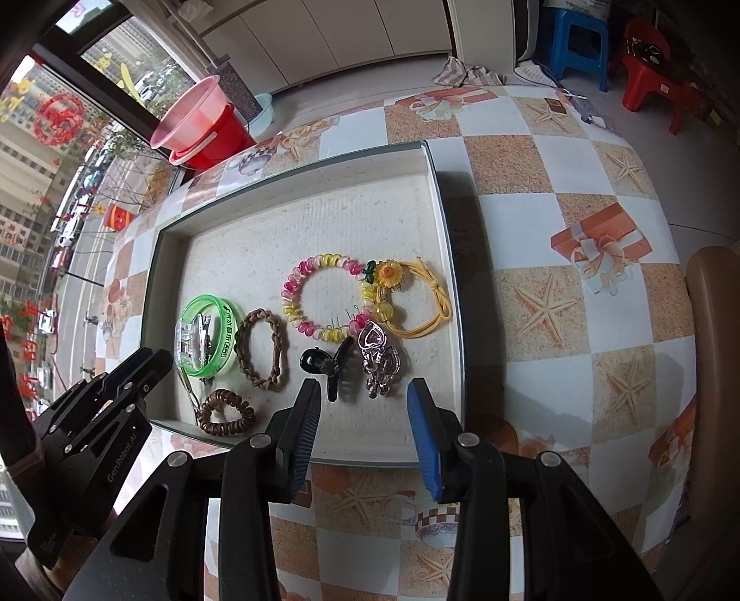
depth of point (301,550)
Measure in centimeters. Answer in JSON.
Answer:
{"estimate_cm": 17.1}
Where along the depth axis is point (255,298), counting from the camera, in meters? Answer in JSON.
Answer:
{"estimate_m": 0.223}
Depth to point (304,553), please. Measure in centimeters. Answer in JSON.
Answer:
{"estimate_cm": 17.0}
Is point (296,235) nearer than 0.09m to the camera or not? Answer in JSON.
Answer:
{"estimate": false}
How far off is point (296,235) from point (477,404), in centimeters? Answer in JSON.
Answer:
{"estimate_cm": 18.6}
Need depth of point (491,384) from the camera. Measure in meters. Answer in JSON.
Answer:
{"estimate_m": 0.162}
